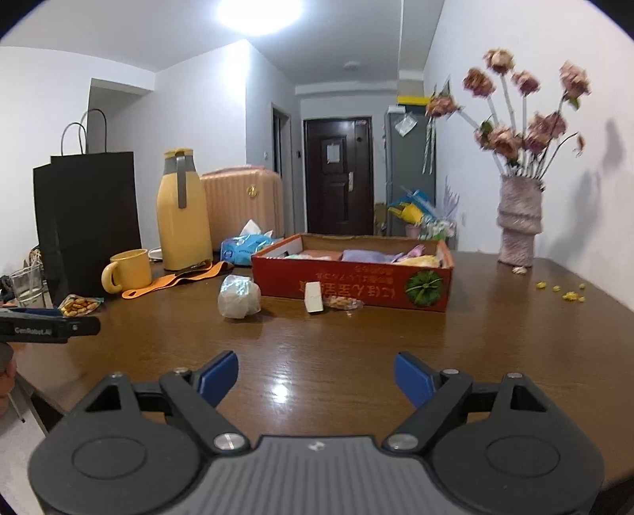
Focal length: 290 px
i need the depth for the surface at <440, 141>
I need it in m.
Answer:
2.52 m
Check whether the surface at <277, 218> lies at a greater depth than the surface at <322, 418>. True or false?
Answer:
true
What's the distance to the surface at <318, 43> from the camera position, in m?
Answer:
2.61 m
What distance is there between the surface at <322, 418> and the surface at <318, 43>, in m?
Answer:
3.82 m
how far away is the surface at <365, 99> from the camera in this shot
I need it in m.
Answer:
4.20 m
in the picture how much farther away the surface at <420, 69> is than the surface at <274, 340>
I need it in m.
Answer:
2.51 m
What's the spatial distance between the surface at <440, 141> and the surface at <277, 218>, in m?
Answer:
2.50 m
